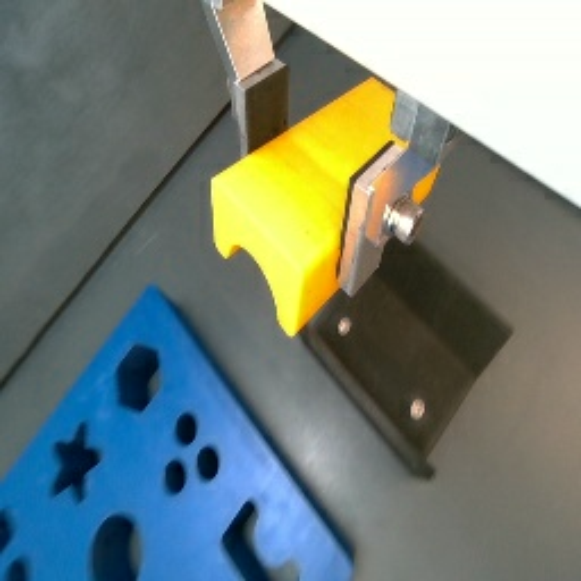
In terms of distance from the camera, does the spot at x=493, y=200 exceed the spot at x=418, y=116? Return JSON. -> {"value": true}
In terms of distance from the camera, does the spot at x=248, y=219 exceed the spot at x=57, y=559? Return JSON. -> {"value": false}
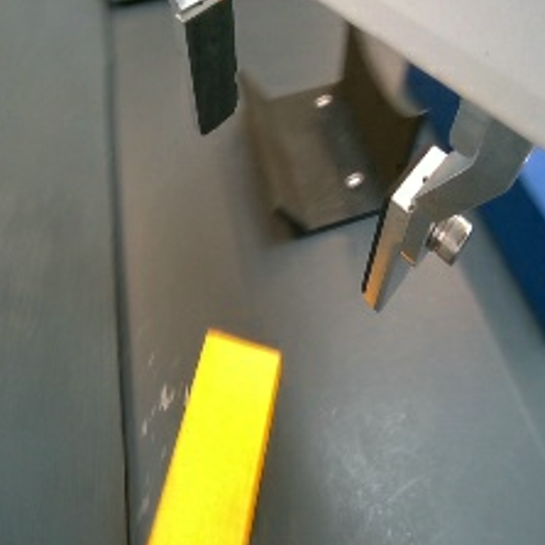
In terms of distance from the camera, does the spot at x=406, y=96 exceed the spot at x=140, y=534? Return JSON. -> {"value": true}
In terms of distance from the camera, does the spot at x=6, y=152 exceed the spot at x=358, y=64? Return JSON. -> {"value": false}
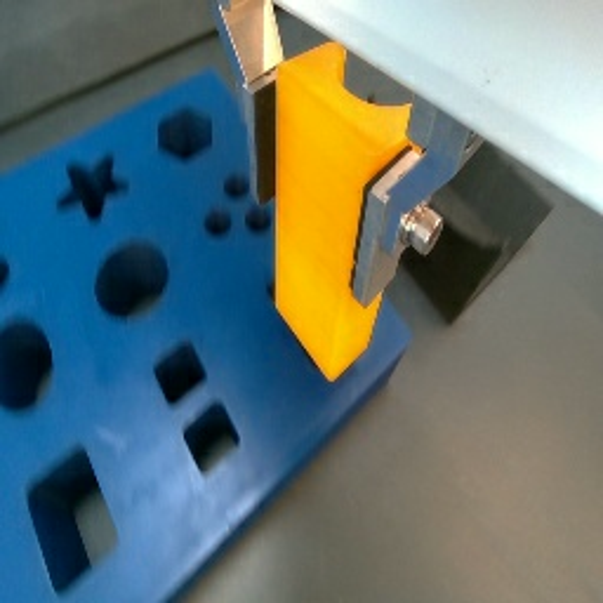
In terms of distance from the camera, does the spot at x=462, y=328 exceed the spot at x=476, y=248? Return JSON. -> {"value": true}
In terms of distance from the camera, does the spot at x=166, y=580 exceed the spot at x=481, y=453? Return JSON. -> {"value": false}
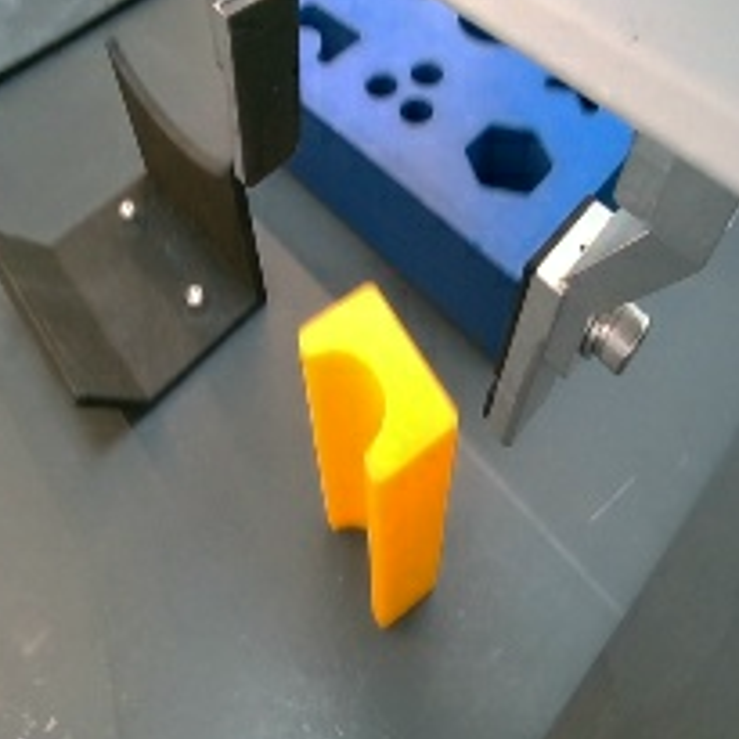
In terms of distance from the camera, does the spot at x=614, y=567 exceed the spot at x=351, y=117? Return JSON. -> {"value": false}
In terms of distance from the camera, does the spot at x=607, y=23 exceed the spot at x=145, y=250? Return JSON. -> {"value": false}
